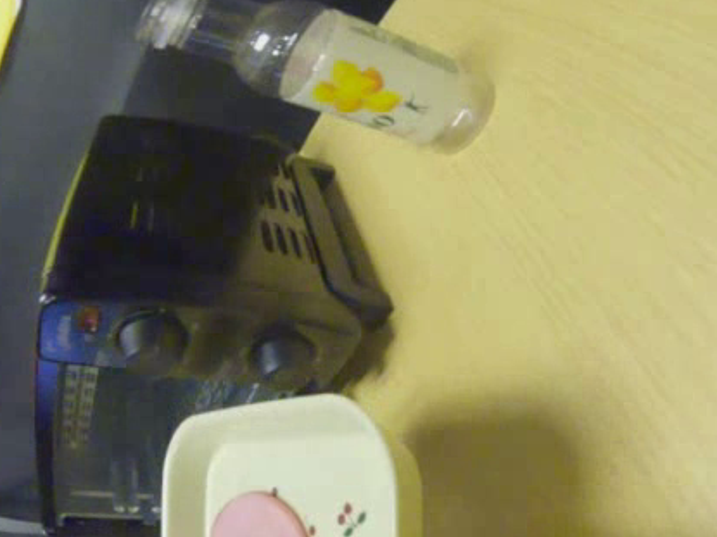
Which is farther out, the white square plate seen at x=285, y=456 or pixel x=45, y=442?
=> Pixel x=45, y=442
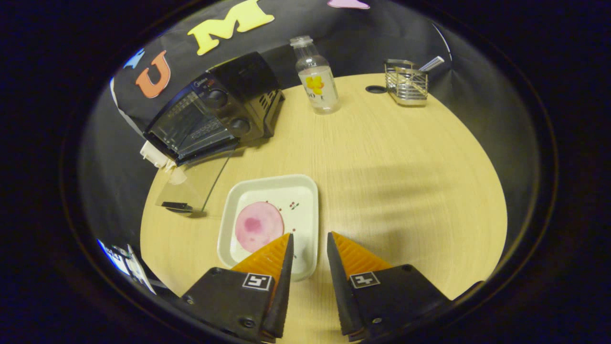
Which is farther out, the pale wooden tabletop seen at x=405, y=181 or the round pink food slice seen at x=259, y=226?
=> The round pink food slice
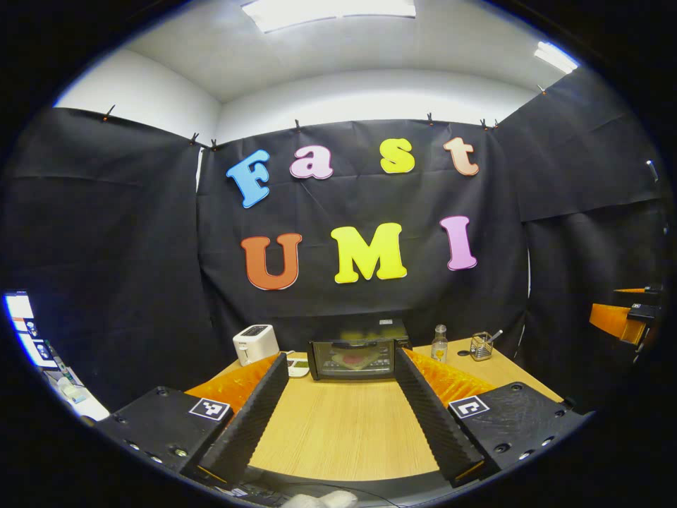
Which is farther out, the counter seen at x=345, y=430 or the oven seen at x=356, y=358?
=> The oven
